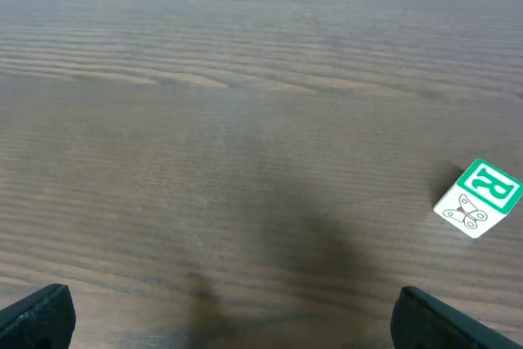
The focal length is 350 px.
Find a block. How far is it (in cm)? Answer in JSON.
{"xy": [479, 200], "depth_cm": 19.5}
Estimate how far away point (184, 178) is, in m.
0.244
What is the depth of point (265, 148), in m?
0.259
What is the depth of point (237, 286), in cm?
20.1
